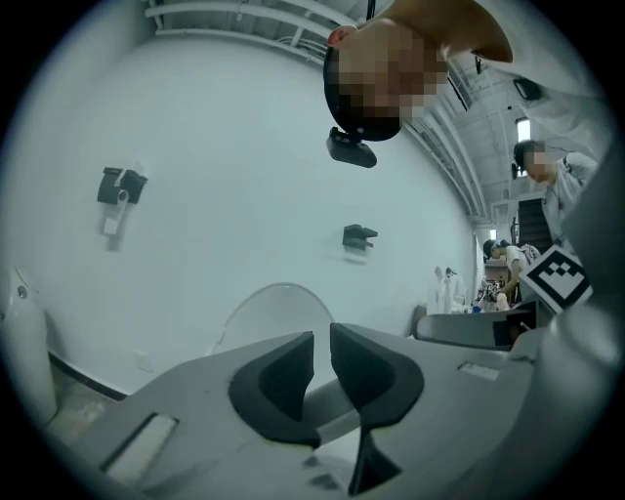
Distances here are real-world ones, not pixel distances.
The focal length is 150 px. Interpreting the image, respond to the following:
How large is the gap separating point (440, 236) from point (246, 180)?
1964 mm

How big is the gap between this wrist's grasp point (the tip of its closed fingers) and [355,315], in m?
0.770

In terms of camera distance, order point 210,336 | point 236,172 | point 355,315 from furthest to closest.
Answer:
point 355,315, point 236,172, point 210,336

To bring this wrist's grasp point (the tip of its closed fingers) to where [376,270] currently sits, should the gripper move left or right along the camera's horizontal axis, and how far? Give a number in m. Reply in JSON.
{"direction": "right", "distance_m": 0.364}

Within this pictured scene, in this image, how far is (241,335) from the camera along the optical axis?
0.872ft

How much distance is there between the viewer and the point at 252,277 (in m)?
0.548

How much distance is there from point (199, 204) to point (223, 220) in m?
0.114

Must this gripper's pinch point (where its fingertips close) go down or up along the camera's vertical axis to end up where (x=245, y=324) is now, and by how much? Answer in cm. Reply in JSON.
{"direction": "down", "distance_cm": 10.4}

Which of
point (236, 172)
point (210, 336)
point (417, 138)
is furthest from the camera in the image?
point (417, 138)

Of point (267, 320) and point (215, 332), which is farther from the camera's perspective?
point (215, 332)

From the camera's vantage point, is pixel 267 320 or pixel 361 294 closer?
pixel 267 320

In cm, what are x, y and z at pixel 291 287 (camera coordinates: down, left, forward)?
(9.0, 6.0, 34.9)

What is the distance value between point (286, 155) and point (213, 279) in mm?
637

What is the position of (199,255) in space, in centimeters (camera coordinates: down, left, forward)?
(1.7, 43.0, 46.2)

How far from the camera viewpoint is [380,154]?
972 mm

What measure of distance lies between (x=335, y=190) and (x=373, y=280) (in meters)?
0.568

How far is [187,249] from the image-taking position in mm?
440

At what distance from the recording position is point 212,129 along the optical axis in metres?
0.469

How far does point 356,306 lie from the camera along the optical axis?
0.781 m

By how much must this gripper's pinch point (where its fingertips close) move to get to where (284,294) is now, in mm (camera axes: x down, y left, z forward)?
(51, 82, 227)

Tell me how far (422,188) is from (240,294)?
177.4cm

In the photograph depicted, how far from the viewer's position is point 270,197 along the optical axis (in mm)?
595

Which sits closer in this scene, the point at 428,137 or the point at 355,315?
the point at 355,315

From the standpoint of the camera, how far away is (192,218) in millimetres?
452

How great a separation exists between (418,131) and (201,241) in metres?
2.293

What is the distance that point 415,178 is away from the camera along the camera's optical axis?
121.6cm

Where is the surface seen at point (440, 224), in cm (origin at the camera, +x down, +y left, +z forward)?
(-32.0, -149.9, 144.5)
